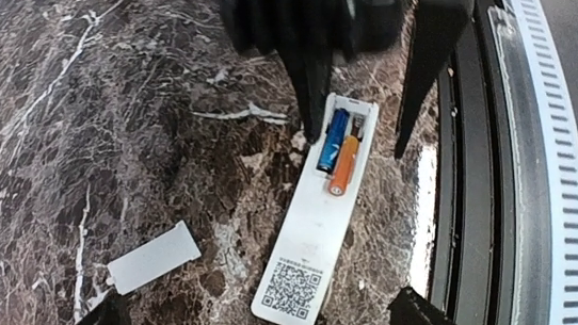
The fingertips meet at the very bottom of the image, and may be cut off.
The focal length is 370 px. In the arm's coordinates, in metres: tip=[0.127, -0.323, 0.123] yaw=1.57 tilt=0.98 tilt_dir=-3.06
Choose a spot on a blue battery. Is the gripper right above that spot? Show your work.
Blue battery: pixel (339, 123)
Where the gripper would land: (284, 317)
Error right in the picture ~ 0.040 m
Error up in the picture ~ 0.116 m
Picture right, in the arm's axes = (cos(yaw), sin(yaw)) = (cos(1.57), sin(1.57)) = (0.001, 1.000)
Picture up, in the arm's axes = (-sin(yaw), cos(yaw)) = (-1.000, 0.001)
Move = error right * picture right + error up * picture up = 0.040 * (0.001, 1.000) + 0.116 * (-1.000, 0.001) = (-0.116, 0.040) m
New position = tip + move = (0.127, -0.323) + (-0.116, 0.040) = (0.011, -0.283) m
Length of the move = sqrt((-0.116)**2 + 0.040**2) = 0.123 m
Lined up (within 0.02 m)? 0.123 >= 0.02, so no
